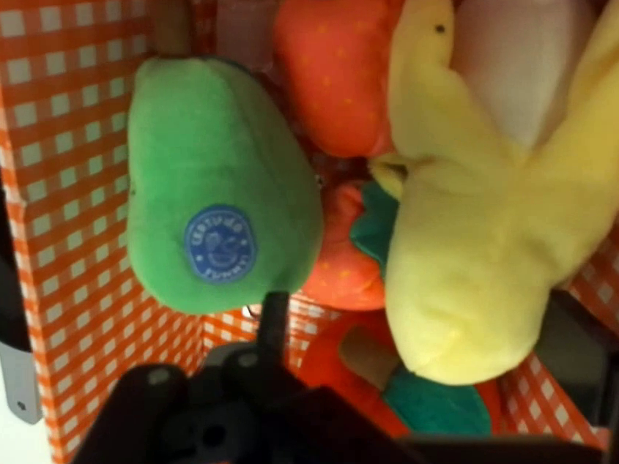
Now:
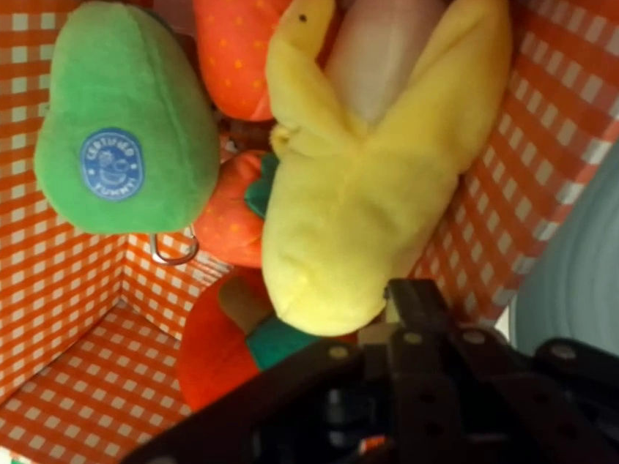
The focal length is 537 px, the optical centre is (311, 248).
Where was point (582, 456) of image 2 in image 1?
on the gripper
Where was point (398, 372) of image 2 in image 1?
on the gripper
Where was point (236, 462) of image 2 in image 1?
on the gripper
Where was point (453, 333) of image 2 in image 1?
on the gripper
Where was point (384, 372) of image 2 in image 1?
on the gripper
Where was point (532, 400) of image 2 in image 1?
on the gripper
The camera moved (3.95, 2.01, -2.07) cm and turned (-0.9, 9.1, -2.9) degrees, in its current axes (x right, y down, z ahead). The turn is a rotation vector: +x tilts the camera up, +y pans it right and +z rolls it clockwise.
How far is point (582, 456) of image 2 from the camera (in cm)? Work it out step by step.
Same point in image 1: it moves with the camera, so can't triangulate
Estimated depth ≈ 8.1 cm
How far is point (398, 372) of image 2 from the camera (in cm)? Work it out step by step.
Same point in image 1: it moves with the camera, so can't triangulate
Estimated depth ≈ 10.9 cm
